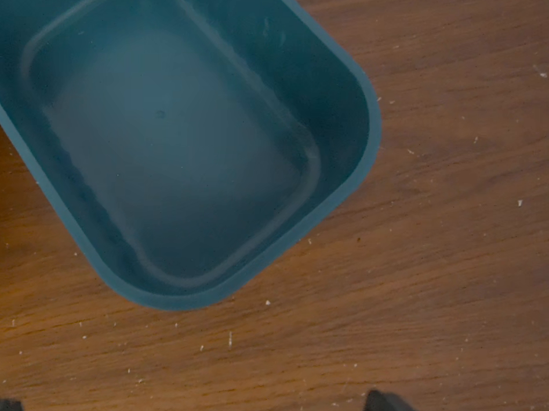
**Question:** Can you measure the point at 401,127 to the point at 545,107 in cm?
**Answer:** Approximately 9.8 centimetres.

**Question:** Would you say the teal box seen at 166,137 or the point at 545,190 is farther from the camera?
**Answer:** The point at 545,190.

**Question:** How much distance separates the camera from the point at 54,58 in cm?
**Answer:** Approximately 25.6 centimetres.

